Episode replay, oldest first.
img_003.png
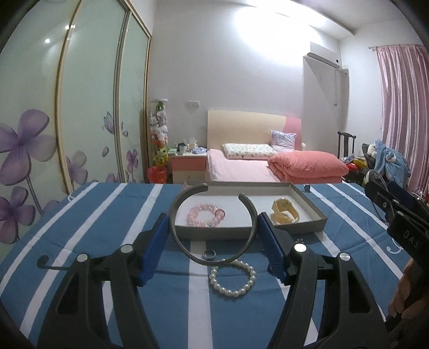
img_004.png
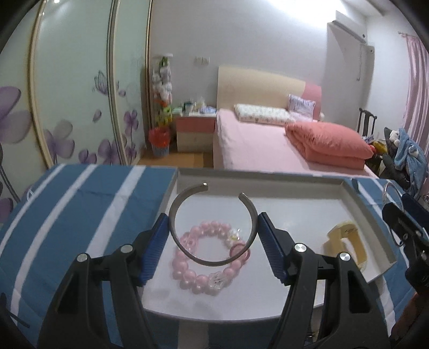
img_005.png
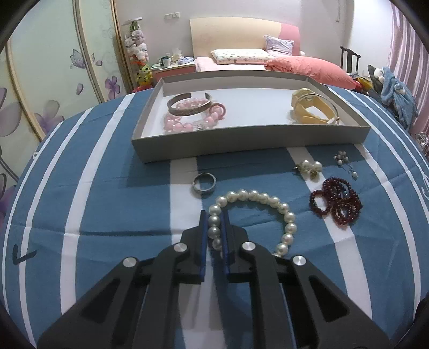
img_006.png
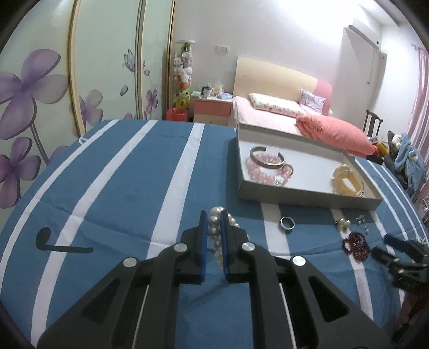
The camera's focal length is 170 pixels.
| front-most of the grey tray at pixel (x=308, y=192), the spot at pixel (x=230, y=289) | The spot at pixel (x=230, y=289) |
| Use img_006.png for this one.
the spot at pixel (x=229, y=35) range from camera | 150 cm |
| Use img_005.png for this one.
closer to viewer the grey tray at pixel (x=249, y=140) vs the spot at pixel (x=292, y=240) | The spot at pixel (x=292, y=240) |
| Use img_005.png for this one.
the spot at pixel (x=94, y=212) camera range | 13 cm |
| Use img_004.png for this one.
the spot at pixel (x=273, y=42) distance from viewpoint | 147 cm |
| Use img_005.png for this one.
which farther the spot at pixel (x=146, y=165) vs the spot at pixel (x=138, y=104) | The spot at pixel (x=138, y=104) |
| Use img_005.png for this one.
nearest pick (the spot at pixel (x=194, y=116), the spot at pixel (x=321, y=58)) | The spot at pixel (x=194, y=116) |
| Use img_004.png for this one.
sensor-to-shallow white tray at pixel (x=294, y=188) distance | 26 cm |
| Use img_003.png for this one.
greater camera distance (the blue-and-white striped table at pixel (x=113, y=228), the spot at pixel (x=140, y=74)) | The spot at pixel (x=140, y=74) |
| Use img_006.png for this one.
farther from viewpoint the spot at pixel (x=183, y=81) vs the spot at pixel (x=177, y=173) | The spot at pixel (x=183, y=81) |
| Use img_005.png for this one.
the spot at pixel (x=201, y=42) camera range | 150 cm |
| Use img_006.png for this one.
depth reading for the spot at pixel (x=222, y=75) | 186 cm |
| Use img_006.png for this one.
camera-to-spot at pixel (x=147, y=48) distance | 111 cm |
